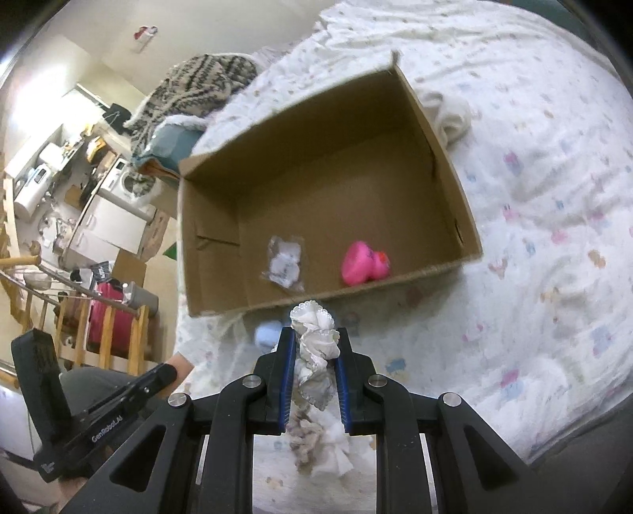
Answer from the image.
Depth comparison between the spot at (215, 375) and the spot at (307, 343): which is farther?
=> the spot at (215, 375)
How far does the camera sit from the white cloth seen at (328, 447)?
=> about 0.170 m
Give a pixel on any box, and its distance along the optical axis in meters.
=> (435, 131), 0.141 m
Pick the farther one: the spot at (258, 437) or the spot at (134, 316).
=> the spot at (134, 316)
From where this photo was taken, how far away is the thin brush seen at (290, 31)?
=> thin brush not found
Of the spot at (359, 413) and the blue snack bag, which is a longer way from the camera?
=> not found
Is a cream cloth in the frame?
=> yes
